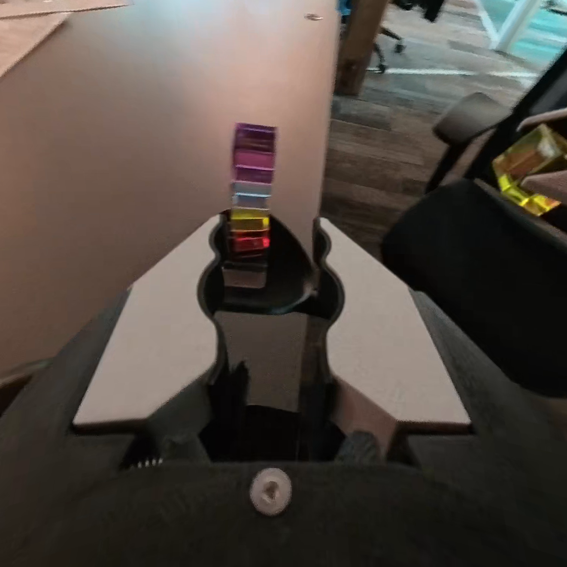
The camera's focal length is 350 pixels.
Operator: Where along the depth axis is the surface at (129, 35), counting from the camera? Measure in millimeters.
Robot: 605
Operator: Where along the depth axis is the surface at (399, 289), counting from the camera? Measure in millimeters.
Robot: 97
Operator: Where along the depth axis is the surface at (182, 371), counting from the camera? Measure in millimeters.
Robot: 73
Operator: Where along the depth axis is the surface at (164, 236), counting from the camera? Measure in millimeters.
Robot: 403
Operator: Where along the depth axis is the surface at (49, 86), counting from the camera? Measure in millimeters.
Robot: 501
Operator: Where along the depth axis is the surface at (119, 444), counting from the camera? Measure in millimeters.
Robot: 61
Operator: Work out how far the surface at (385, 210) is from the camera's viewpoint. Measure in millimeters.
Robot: 1643
